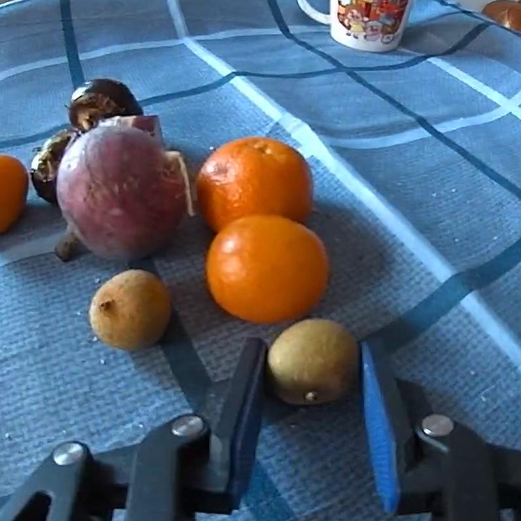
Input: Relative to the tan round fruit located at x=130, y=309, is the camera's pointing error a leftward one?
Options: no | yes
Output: no
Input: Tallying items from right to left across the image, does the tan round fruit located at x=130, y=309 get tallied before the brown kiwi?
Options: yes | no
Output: no
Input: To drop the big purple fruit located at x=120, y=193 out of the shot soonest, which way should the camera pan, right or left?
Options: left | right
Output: right
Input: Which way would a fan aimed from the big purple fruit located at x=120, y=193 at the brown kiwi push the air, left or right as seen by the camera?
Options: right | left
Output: right
